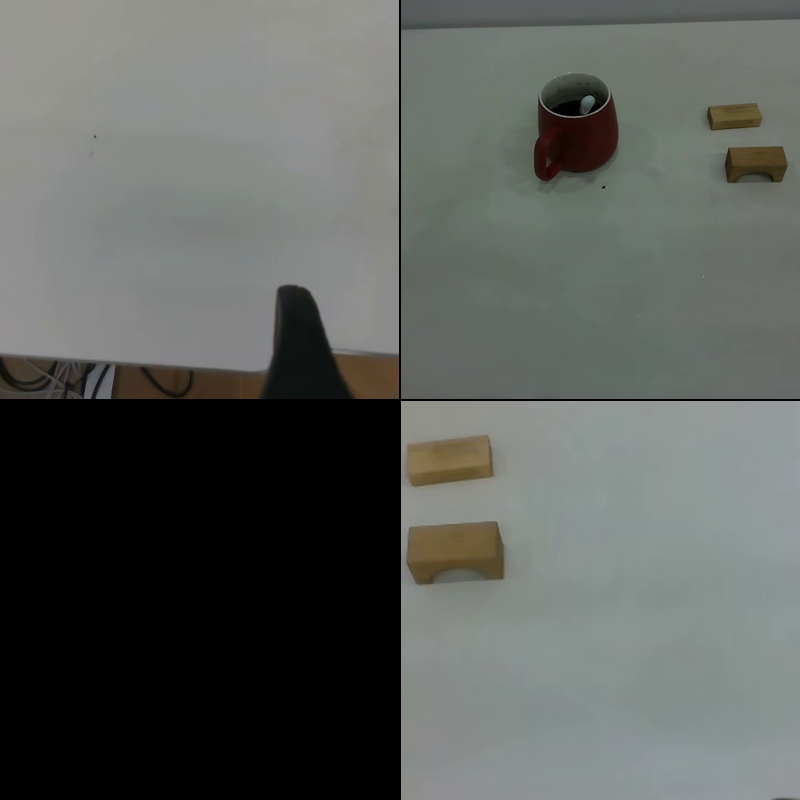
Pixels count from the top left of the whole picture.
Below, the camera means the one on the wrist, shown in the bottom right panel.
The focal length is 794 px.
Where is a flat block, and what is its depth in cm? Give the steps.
Location: (450, 461)
Opposite edges: (406, 465), (491, 456)
Apparent size = √((491 - 406)² + (465 - 456)²) = 85 px
Actual size ≈ 6.3 cm
Depth = focal length × actual size / apparent size = 794 × 6.3 / 85 = 58.8 cm
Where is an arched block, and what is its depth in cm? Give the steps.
Location: (455, 552)
Opposite edges: (406, 555), (501, 550)
Apparent size = √((501 - 406)² + (555 - 550)²) = 95 px
Actual size ≈ 6.4 cm
Depth = focal length × actual size / apparent size = 794 × 6.4 / 95 = 53.5 cm
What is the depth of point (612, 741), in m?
0.492
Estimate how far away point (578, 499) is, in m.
0.584
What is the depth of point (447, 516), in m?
0.579
